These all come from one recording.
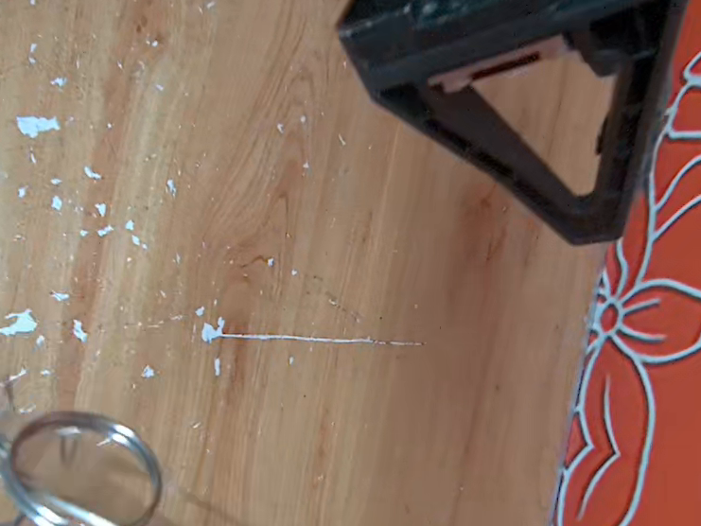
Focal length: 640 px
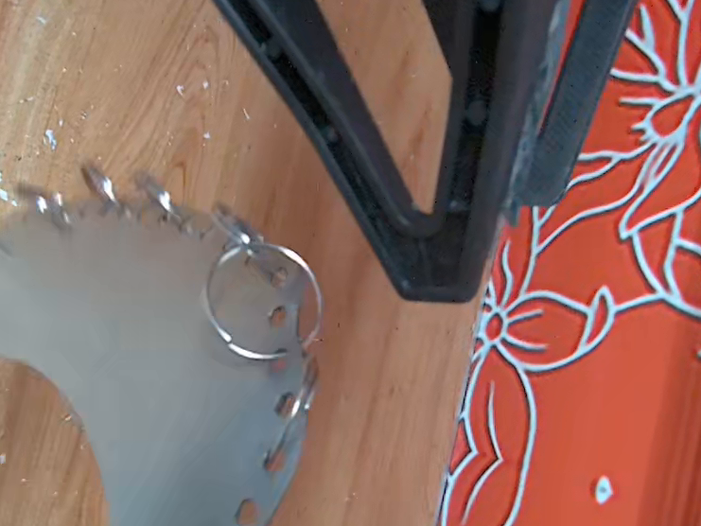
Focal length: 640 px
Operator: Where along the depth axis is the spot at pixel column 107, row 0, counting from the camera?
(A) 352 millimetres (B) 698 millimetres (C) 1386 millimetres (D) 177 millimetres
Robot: A
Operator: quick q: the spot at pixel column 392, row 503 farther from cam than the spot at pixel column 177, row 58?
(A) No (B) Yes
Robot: B
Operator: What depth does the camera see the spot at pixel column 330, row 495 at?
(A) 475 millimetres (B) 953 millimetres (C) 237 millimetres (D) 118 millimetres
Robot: A
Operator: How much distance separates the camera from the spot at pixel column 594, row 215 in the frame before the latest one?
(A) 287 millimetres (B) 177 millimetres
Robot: B
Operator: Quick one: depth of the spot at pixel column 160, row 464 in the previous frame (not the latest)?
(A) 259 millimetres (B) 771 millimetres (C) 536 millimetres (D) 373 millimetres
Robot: D
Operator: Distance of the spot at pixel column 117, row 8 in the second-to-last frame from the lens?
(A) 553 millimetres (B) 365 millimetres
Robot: B
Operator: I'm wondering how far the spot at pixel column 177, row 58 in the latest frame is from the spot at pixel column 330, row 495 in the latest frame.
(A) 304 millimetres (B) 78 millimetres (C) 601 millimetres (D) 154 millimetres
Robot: A
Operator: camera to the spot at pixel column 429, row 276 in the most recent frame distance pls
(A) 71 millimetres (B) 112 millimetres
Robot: B
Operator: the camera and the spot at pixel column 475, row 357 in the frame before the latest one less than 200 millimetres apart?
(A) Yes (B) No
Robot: B
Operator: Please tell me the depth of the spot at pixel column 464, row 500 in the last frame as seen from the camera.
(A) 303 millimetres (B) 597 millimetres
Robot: B
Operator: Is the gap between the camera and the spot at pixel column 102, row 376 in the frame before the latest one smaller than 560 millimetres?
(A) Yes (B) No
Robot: A
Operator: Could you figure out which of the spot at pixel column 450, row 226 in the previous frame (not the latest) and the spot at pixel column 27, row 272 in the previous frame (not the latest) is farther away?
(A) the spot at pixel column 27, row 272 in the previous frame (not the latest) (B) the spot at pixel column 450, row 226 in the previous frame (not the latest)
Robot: B
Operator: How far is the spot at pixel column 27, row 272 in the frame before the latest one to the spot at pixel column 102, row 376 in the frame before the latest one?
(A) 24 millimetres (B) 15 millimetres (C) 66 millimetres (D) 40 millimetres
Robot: C
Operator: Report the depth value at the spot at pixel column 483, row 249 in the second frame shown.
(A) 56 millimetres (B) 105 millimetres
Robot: B
